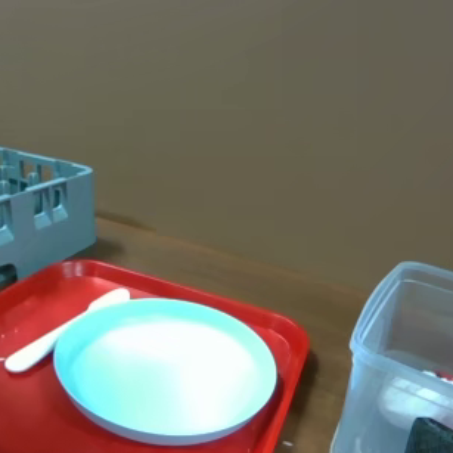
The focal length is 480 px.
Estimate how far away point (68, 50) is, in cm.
68.0
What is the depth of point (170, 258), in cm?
63.9
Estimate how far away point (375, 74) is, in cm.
51.4
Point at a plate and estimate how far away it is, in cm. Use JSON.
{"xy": [166, 368], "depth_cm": 41.4}
